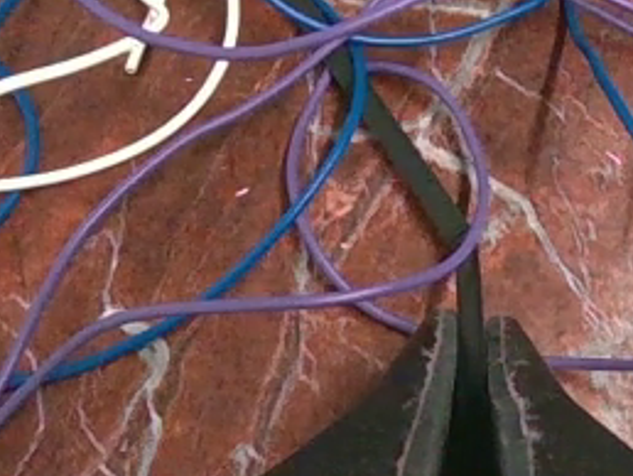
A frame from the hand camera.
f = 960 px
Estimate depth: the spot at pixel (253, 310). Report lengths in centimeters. 15.7
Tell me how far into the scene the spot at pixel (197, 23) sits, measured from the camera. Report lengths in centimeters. 17.8
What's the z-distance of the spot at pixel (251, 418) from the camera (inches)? 5.9
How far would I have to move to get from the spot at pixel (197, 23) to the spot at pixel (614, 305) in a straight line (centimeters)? 9.0
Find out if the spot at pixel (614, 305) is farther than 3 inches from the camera Yes.
